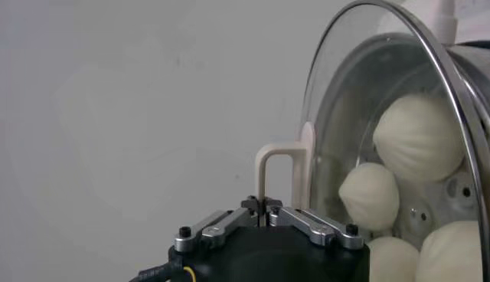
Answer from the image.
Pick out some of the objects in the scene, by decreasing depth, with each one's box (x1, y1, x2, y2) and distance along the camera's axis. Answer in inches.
white steamed bun: [339, 162, 400, 231], 10.6 in
white steamed bun: [368, 237, 419, 282], 9.0 in
white steamed bun: [373, 94, 464, 182], 7.9 in
white steamed bun: [416, 221, 482, 282], 5.9 in

